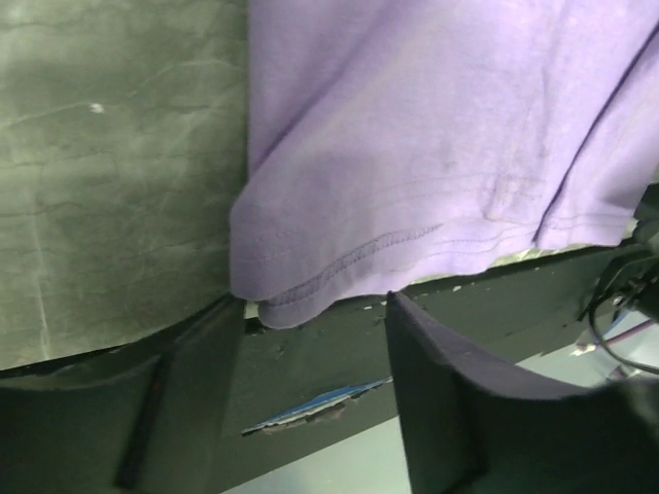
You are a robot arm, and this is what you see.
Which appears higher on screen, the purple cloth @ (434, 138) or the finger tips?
The purple cloth @ (434, 138) is higher in the image.
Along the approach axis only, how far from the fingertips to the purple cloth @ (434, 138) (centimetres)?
I'd say 4.6 cm.
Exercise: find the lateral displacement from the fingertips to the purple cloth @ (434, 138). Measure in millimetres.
I'd say 45 mm right.
